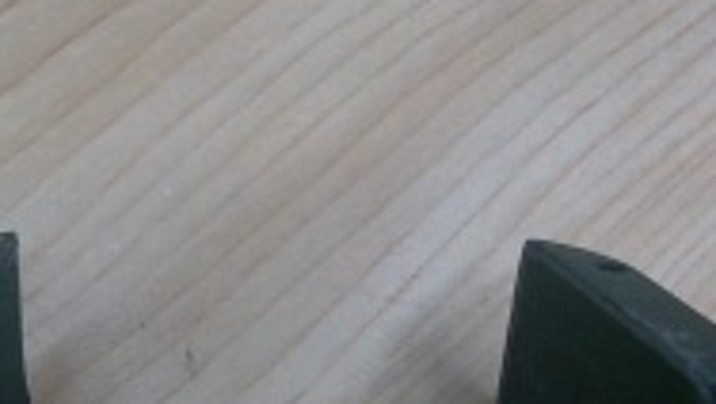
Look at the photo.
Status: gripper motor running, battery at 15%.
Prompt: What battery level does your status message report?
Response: 15%

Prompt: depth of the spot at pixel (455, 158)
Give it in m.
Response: 0.131 m, roughly.

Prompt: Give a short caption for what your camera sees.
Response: Dark gripper fingers over bare wood grain

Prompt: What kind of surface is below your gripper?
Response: A light wood-grain surface

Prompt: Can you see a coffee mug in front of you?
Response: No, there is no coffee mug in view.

